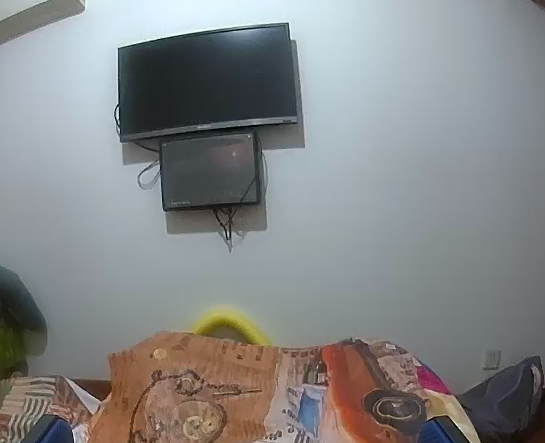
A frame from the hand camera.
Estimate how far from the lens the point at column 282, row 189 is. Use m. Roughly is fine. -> It's 1.64 m away.
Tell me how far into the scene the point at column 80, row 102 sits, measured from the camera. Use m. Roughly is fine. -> Looks like 1.67 m.
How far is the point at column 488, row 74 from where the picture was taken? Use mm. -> Approximately 1569 mm.
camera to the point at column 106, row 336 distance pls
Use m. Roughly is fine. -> Estimated at 1.69 m.
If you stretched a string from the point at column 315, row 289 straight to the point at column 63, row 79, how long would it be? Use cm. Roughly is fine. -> I get 150 cm.
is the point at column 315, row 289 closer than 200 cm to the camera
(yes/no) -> yes
